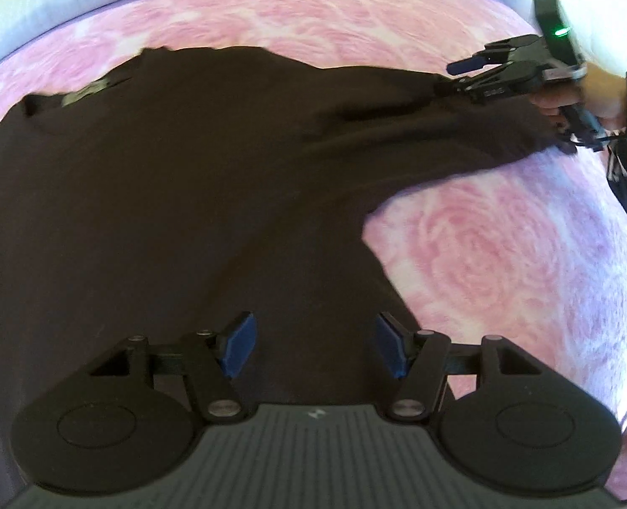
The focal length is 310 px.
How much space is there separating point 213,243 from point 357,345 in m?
0.116

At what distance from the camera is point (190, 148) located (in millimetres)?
217

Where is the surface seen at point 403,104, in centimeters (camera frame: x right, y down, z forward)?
(9.3, -15.5, 28.8)

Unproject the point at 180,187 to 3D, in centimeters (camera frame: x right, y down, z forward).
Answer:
(-9.5, -4.7, 20.4)

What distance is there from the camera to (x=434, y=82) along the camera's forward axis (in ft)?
0.993

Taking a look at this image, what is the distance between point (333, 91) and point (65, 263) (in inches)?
10.74

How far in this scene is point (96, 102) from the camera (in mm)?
219

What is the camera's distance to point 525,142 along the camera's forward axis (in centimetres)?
33.0

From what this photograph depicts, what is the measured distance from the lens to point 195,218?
19.9 centimetres

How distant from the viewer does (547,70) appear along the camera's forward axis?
218mm

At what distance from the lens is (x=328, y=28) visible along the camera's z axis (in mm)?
326

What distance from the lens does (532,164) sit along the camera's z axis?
32.9cm

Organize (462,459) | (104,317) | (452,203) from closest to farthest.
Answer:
(462,459), (104,317), (452,203)

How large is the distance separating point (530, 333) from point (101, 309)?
36.5 cm

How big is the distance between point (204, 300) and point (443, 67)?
42.7 centimetres

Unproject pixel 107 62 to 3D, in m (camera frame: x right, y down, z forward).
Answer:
(-0.235, -0.215, 0.245)

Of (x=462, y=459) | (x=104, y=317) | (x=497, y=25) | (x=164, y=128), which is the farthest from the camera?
(x=497, y=25)

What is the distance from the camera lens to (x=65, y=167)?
0.628 ft

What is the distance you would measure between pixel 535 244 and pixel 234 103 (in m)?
0.344

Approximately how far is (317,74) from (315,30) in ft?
0.357

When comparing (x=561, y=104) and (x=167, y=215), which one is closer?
(x=167, y=215)

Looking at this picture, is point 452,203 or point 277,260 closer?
point 277,260

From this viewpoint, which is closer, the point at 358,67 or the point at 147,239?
the point at 147,239
